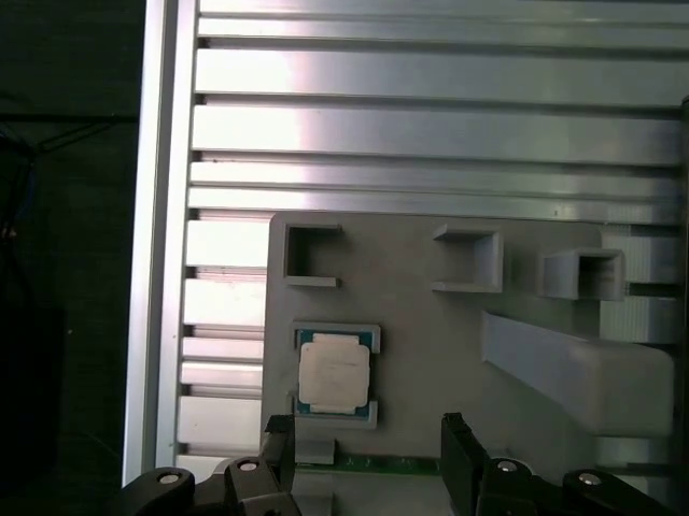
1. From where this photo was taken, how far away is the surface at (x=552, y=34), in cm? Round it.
About 29 cm from the camera.
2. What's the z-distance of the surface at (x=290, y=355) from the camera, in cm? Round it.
The surface at (x=290, y=355) sits about 28 cm away.
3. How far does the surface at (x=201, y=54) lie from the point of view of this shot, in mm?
Estimated at 295 mm.
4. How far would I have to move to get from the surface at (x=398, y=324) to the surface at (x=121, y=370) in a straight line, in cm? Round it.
About 109 cm.
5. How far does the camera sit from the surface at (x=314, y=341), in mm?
I'd estimate 266 mm.
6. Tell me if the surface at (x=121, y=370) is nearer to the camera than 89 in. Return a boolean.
True
